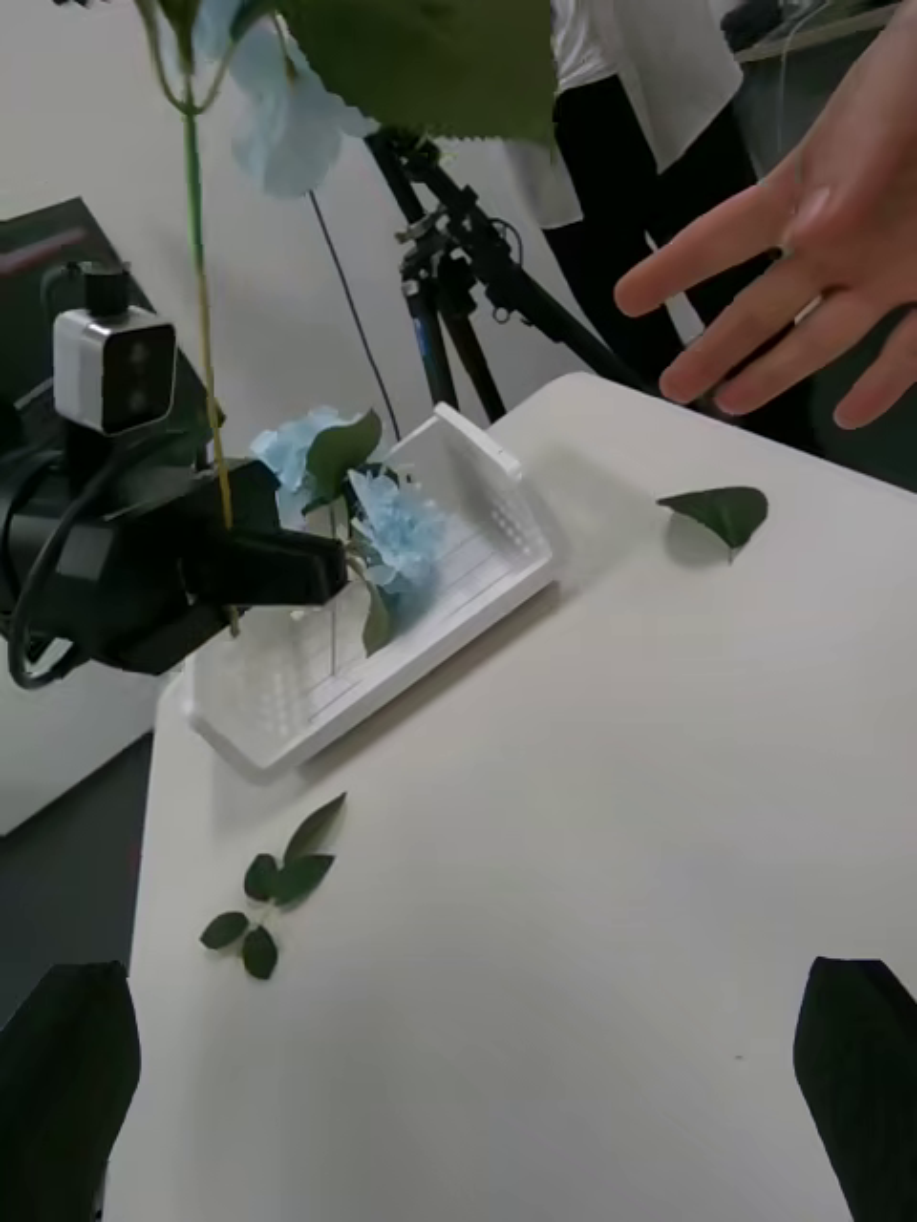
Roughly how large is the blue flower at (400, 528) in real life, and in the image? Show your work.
Physical size ≈ 10.9 cm
Endpoints: (396, 483), (406, 590)
Size in pixels = √((406 - 396)² + (590 - 483)²) = 107 px
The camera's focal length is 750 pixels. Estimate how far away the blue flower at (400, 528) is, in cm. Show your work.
Distance = focal length × physical size / size in pixels = 750 × 10.9 / 107 = 76.4 cm
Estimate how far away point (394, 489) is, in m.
0.74
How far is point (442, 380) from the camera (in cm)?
115.6
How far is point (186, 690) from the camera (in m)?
0.69
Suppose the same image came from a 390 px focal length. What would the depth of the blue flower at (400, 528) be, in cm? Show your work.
Distance = focal length × physical size / size in pixels = 390 × 10.9 / 107 = 39.7 cm
